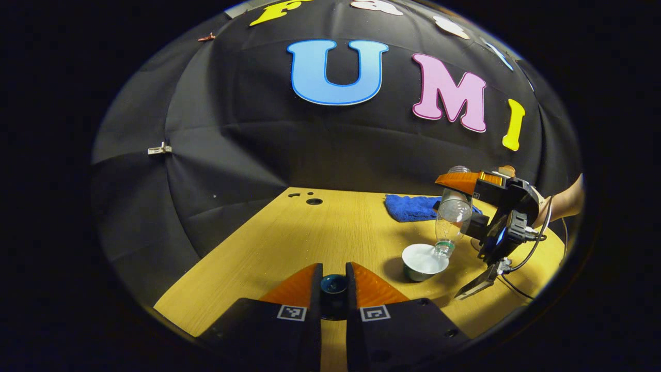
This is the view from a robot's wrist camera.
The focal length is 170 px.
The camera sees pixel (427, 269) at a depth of 183 millimetres.
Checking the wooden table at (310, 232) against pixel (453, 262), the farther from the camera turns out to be the wooden table at (310, 232).
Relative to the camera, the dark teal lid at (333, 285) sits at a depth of 96 millimetres.
